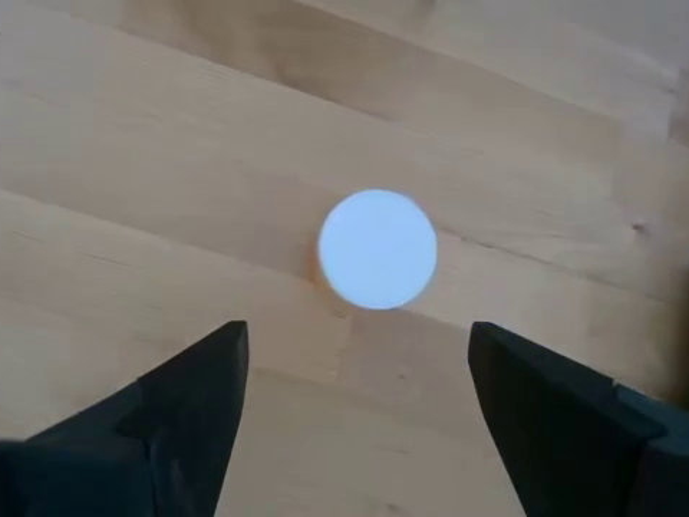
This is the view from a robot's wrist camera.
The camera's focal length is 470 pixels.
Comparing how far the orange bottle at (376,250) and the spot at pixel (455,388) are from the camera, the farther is the spot at pixel (455,388).
